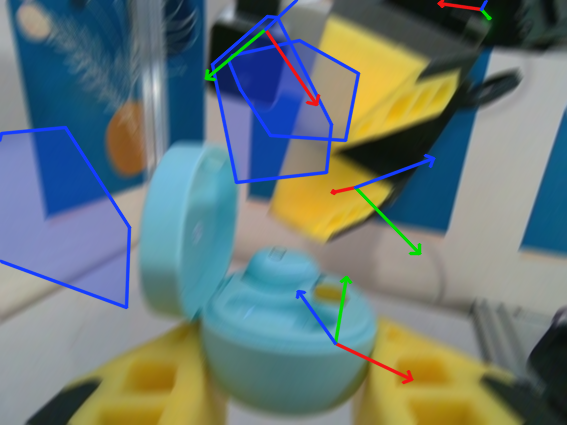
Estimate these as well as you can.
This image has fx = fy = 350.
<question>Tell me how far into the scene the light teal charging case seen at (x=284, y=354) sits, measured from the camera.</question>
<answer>6.0 cm</answer>
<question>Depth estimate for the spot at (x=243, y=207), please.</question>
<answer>79.0 cm</answer>
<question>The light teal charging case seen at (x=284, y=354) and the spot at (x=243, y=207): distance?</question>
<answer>73.6 cm</answer>
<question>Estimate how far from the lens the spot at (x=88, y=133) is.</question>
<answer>64.5 cm</answer>
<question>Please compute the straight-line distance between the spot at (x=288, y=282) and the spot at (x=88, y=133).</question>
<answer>68.5 cm</answer>
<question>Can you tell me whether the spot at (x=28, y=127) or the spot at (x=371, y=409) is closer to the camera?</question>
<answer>the spot at (x=371, y=409)</answer>
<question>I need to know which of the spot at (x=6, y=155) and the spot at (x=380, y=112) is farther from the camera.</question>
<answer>the spot at (x=6, y=155)</answer>
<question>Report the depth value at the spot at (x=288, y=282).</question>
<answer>9.0 cm</answer>
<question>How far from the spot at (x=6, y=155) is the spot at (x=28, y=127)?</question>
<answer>5.4 cm</answer>
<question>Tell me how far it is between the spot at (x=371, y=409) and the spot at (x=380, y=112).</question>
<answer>7.6 cm</answer>
